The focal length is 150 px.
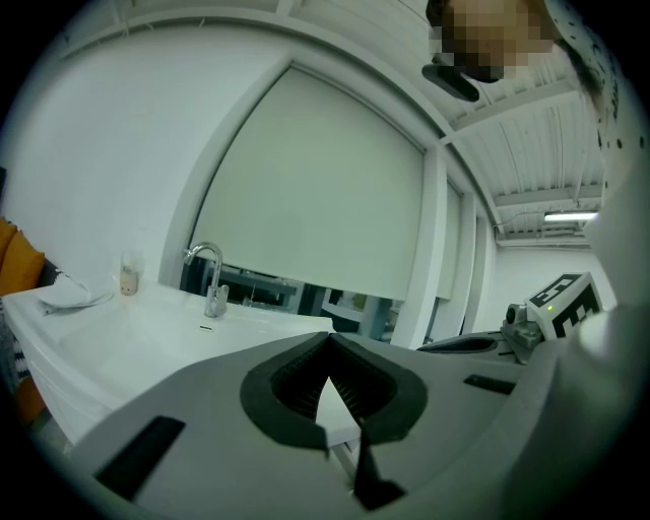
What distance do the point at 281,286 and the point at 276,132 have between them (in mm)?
1203

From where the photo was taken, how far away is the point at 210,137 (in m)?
0.47

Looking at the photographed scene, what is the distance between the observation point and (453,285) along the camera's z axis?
5.703 ft

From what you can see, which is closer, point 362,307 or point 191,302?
point 191,302

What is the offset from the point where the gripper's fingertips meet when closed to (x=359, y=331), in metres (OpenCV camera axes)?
(0.361, 0.776, 1.545)

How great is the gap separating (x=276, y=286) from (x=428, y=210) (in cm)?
158.4

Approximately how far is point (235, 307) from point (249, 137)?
902mm

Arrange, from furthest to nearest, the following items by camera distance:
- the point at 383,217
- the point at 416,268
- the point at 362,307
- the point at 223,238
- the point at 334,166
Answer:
1. the point at 362,307
2. the point at 416,268
3. the point at 383,217
4. the point at 334,166
5. the point at 223,238

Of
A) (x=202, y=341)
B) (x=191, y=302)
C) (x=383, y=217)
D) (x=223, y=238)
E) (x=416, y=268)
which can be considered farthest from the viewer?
(x=416, y=268)

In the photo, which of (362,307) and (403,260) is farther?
(362,307)

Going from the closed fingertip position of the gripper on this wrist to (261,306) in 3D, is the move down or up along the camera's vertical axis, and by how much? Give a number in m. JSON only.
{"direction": "down", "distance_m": 0.273}

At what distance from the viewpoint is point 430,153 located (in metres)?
1.31

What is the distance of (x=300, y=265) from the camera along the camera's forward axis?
33.57 inches

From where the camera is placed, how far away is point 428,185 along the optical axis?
1300 millimetres

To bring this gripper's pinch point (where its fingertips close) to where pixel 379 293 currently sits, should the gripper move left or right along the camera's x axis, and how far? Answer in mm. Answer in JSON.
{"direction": "right", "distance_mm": 388}

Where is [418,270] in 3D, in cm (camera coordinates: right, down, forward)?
(80.7, 9.8, 123.3)

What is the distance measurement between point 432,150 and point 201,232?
2.17 m

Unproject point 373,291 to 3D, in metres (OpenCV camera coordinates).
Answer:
(0.340, 0.238, 1.089)

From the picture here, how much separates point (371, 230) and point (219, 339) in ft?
3.40

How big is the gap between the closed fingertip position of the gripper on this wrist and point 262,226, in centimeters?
76.8

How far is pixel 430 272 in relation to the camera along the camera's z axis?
3.790 ft

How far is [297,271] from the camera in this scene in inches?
33.32

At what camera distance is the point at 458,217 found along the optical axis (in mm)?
1769

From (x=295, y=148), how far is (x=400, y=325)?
158.1 cm

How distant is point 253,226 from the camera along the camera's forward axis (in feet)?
2.43

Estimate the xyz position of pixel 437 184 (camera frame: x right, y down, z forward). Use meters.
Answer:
(1.067, -0.730, 1.217)

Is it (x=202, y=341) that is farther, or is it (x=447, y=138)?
(x=447, y=138)
